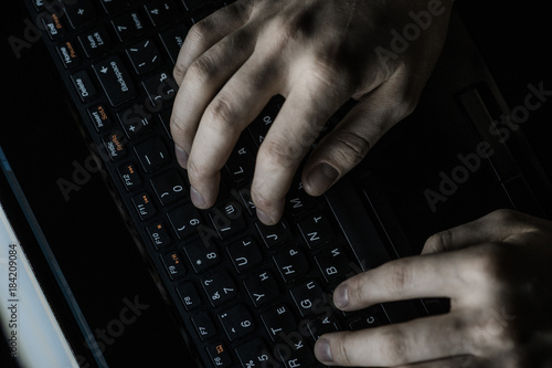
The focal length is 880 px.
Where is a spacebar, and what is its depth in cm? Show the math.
Pixel: (357, 225)
Opposite edges: (336, 184), (378, 265)
Span in pixels = √((378 − 336)² + (265 − 184)²) = 91 px
Physical span ≈ 4.6 cm
Distance from the camera = focal length × physical span / span in pixels = 880 × 4.6 / 91 = 44.5 cm
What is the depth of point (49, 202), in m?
0.44
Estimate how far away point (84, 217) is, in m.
0.45
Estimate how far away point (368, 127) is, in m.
0.43
